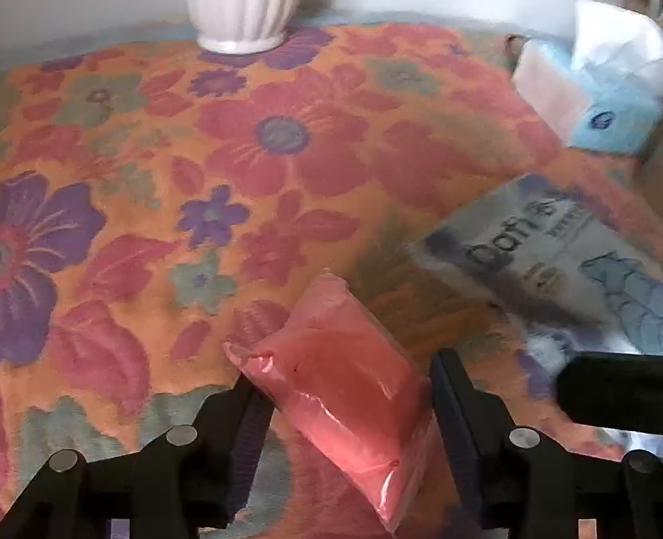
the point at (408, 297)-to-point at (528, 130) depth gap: 11.2 cm.
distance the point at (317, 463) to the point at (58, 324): 10.6 cm.
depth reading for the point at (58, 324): 13.0 cm.
